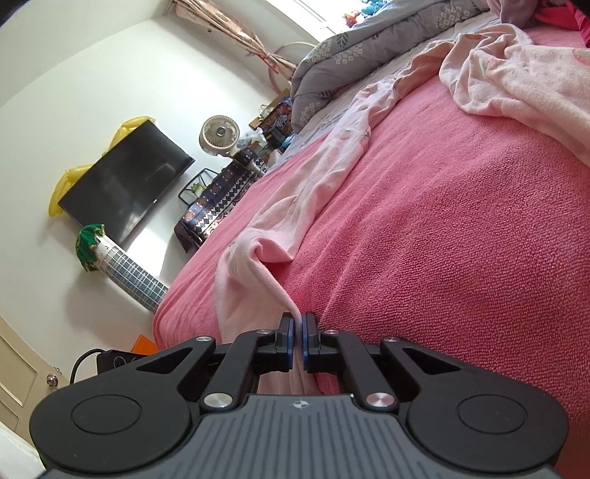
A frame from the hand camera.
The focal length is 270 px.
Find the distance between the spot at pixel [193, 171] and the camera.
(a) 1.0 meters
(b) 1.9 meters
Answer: b
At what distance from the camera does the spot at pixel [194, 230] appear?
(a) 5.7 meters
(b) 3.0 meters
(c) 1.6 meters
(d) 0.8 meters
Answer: c
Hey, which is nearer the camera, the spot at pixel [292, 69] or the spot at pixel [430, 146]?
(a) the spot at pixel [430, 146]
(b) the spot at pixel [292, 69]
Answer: a
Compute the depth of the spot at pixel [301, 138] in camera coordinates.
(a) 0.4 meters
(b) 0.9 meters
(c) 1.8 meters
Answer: b
